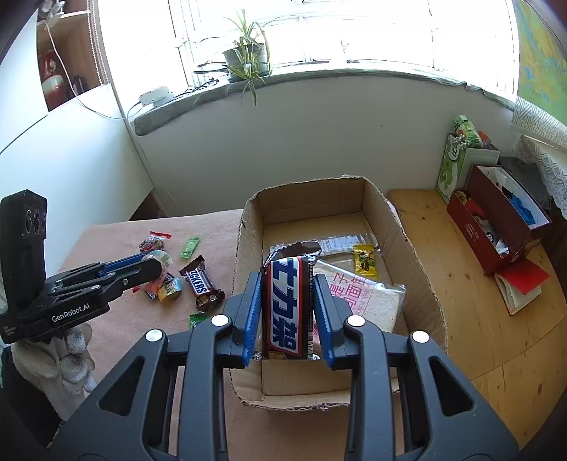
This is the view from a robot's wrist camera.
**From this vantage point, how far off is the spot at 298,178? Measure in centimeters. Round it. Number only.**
76

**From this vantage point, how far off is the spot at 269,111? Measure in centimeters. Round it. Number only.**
60

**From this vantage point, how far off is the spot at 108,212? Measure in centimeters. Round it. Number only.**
59

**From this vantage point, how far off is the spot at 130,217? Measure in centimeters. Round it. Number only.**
71

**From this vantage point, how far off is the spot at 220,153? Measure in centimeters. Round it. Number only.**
71

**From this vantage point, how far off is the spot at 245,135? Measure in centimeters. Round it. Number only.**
66

